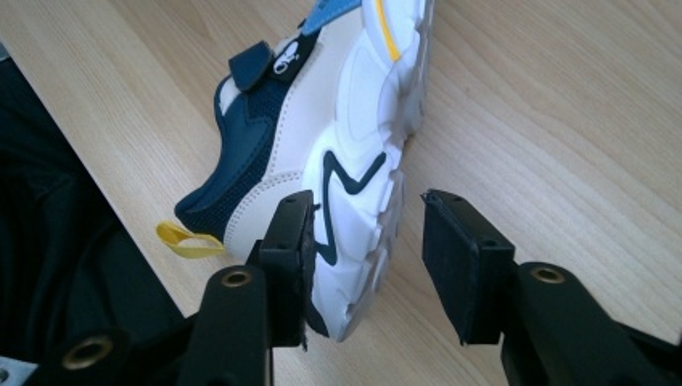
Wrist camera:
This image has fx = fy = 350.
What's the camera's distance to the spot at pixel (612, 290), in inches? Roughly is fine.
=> 7 inches
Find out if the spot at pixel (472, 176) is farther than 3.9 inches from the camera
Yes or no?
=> yes
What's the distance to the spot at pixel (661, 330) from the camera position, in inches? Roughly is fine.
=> 7 inches
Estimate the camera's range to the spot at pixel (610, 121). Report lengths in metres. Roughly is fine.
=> 0.21 metres
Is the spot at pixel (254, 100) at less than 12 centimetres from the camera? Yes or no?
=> no
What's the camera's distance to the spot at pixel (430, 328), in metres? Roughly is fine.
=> 0.19 metres
